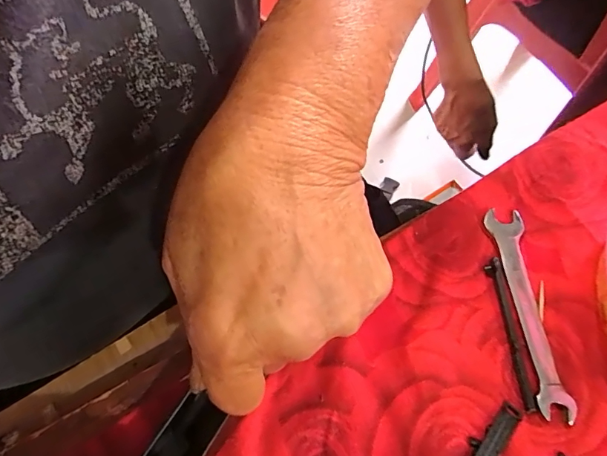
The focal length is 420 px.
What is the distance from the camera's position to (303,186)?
14.4cm

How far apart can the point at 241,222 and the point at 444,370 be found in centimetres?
14.9

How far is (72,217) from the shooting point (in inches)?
7.34

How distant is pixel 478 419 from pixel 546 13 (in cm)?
54.7

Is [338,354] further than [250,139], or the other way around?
[338,354]

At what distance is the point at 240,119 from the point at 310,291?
0.205ft

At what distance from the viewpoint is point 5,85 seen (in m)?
0.13

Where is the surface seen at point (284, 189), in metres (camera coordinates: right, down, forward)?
(-0.006, -0.013, 0.142)

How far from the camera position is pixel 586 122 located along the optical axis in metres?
0.28

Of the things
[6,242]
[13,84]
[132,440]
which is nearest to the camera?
[13,84]

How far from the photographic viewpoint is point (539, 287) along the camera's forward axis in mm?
241

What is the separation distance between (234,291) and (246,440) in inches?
4.54

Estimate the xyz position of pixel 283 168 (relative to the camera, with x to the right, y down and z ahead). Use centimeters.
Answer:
(-0.7, -2.0, 14.1)

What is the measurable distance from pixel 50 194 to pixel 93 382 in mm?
130

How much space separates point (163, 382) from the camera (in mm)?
227

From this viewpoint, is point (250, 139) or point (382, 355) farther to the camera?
point (382, 355)

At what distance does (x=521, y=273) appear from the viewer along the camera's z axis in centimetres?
24.2

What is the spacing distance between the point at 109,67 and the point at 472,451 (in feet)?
0.79

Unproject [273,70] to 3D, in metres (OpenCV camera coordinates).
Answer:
(-0.010, -0.054, 0.144)

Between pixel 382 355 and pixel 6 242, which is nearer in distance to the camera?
pixel 6 242

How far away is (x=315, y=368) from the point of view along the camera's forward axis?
225mm

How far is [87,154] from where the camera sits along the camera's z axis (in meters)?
0.18

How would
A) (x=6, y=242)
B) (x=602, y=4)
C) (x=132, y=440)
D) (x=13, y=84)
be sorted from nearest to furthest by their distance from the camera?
1. (x=13, y=84)
2. (x=6, y=242)
3. (x=132, y=440)
4. (x=602, y=4)
